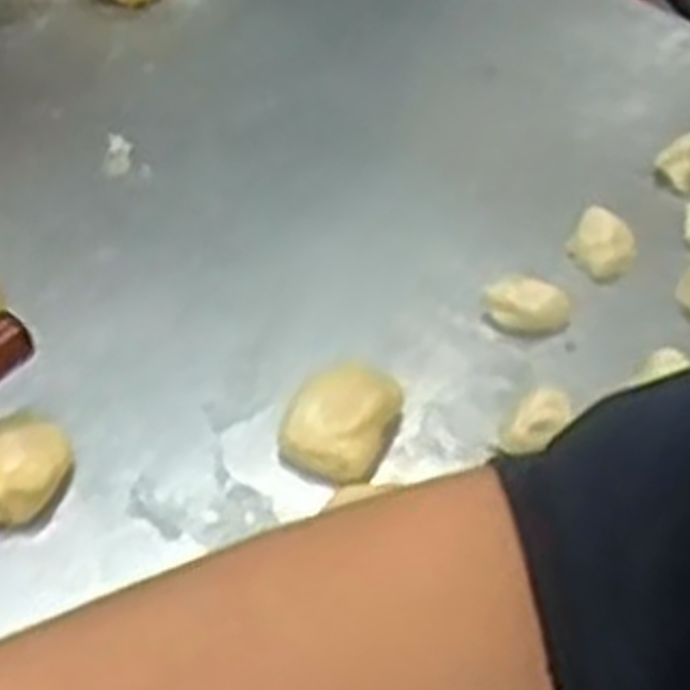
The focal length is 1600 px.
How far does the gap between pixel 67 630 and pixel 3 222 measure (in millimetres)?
317

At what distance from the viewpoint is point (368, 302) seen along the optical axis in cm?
64.0

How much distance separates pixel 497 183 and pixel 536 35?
0.361ft

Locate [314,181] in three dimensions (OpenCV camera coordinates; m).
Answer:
(-0.013, -0.071, 0.690)

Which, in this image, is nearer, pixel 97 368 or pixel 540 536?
pixel 540 536

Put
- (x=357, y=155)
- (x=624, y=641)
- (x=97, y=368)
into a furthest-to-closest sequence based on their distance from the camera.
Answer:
(x=357, y=155), (x=97, y=368), (x=624, y=641)

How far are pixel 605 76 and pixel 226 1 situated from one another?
18.6 cm

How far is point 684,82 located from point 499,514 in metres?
0.45

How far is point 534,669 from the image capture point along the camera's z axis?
1.042ft

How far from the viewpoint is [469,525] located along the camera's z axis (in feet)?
1.09

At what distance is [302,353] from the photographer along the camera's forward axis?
2.026 feet

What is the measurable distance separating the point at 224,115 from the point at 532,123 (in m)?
0.14

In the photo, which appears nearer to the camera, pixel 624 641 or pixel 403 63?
pixel 624 641

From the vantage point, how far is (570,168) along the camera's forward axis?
0.71m

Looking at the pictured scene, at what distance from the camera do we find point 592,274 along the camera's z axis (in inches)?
25.64

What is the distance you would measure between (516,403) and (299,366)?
0.08 m

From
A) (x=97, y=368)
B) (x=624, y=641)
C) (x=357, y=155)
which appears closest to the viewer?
(x=624, y=641)

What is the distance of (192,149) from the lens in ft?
2.30

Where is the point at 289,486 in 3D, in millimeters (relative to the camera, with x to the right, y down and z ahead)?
(-20, 51, 573)

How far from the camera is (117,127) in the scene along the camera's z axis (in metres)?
0.70

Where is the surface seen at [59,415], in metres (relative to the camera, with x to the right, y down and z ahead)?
(-0.106, 0.026, 0.587)

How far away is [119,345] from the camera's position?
61.0 cm

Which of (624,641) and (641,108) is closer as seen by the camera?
(624,641)
